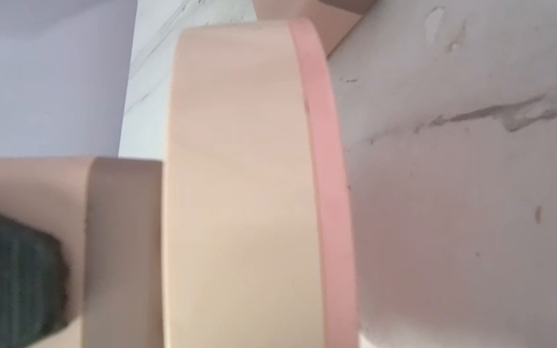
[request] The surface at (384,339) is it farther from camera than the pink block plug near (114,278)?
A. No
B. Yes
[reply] B.
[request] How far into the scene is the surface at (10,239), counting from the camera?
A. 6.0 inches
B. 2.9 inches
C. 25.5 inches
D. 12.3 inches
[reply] B.
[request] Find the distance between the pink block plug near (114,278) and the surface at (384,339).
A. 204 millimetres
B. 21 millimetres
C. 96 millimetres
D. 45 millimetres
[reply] C.
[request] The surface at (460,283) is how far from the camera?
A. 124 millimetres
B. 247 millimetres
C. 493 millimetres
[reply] A.
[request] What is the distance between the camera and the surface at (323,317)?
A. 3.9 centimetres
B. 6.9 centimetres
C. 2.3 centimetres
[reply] B.
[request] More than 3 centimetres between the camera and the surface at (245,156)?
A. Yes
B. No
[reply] A.
